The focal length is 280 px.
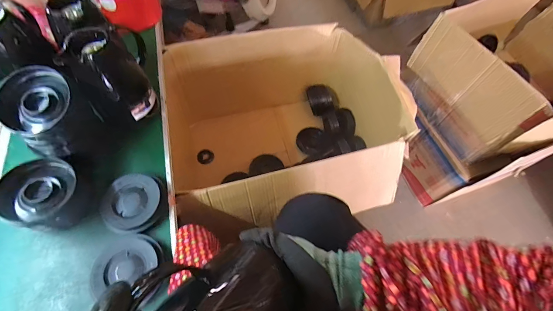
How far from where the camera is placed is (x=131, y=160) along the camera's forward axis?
61.2cm

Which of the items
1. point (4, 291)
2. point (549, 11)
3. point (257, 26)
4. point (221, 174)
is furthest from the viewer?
point (257, 26)

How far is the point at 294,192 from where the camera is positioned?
0.683m

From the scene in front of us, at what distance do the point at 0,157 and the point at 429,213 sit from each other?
163.6 cm

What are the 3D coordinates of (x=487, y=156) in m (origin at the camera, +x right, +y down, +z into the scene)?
(0.756, 0.004, 0.996)

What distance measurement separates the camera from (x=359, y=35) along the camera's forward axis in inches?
87.16

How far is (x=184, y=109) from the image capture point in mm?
990

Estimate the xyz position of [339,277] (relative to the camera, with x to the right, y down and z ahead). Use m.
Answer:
(0.068, 0.133, 0.303)

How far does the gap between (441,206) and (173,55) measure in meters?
1.393

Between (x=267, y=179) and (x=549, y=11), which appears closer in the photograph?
(x=267, y=179)

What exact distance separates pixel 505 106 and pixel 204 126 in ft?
3.273

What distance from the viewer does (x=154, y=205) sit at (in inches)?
21.35

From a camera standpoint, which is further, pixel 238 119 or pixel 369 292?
pixel 238 119

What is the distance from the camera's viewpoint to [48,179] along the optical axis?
1.628ft

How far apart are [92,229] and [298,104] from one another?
835 millimetres

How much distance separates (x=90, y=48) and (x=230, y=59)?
53.5cm

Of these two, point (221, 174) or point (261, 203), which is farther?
point (221, 174)

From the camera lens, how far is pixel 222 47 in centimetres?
94.7

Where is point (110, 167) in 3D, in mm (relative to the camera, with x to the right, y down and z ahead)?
(-349, 26, 585)

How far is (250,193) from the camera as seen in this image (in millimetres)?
644

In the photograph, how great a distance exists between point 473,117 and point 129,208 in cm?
108.6

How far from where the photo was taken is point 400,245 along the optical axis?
31.0 centimetres

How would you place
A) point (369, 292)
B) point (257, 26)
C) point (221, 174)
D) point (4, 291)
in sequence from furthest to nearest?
point (257, 26)
point (221, 174)
point (4, 291)
point (369, 292)
